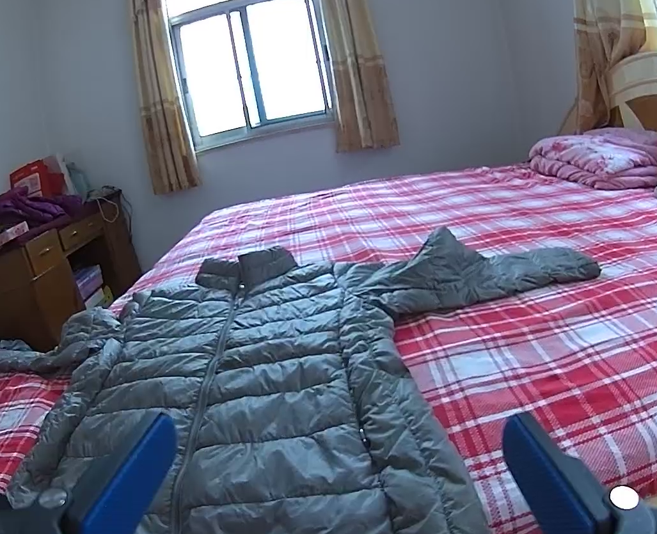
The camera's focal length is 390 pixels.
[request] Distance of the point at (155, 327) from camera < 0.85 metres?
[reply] Yes
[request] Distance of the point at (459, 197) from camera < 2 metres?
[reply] Yes
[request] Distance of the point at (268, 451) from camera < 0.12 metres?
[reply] No
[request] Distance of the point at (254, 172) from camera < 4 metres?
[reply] Yes
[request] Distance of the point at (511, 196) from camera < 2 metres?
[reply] Yes
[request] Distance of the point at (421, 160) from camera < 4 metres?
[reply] Yes
